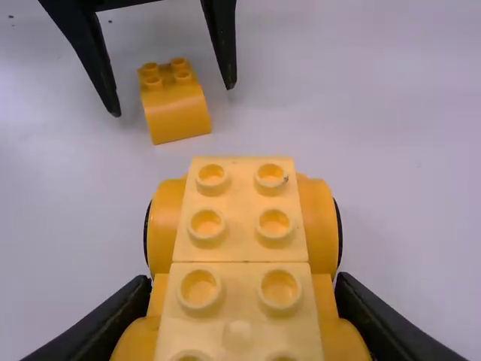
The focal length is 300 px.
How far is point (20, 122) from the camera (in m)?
0.175
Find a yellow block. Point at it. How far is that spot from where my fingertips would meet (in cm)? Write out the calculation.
Where the fingertips would meet: pixel (243, 292), depth ~ 9.5 cm
Yellow block: pixel (174, 104), depth ~ 15.2 cm
Ahead = object depth - fingertip depth = 15.2 - 9.5 = 5.7 cm
Right of the fingertips ~ -3.5 cm
Down from the fingertips ~ -7.5 cm
Distance = sqrt(ahead**2 + right**2 + down**2) = sqrt(5.7**2 + (-3.5)**2 + (-7.5)**2) = 10.0 cm
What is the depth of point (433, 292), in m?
0.102
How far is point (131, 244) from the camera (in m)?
0.118
